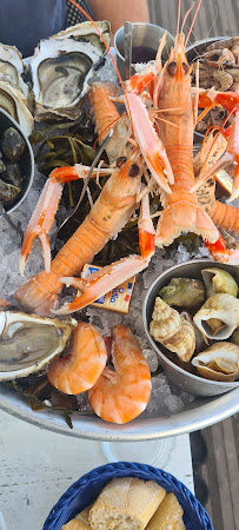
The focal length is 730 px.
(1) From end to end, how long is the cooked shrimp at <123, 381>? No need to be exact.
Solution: Around 8 centimetres
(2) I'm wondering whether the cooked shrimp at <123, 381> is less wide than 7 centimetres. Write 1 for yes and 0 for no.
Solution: 1
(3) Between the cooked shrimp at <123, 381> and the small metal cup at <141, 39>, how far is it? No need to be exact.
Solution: Around 36 centimetres
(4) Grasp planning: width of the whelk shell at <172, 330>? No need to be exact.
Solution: Around 3 centimetres
